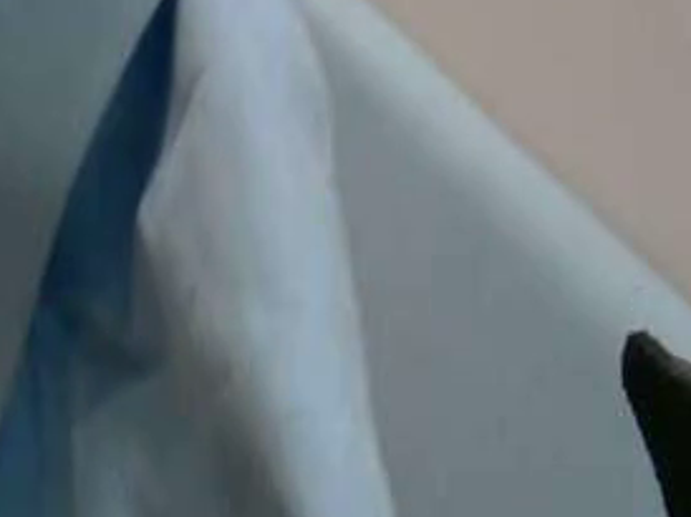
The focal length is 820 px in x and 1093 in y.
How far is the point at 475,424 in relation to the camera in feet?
2.67

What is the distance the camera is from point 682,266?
721 mm

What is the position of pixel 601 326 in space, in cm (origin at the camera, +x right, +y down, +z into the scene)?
(21.3, 4.6, 73.3)

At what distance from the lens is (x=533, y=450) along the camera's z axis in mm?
760

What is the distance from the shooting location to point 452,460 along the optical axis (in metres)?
0.83

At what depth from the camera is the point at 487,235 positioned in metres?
0.85

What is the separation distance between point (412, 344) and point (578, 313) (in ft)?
0.65

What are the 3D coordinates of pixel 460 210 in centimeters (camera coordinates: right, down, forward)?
(11.4, -3.5, 87.7)

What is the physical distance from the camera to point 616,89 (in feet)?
2.62

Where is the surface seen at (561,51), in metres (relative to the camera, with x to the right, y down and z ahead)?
(0.204, -0.148, 0.856)

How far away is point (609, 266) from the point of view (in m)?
0.75

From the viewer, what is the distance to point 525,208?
82.5 centimetres

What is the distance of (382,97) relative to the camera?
3.282 feet
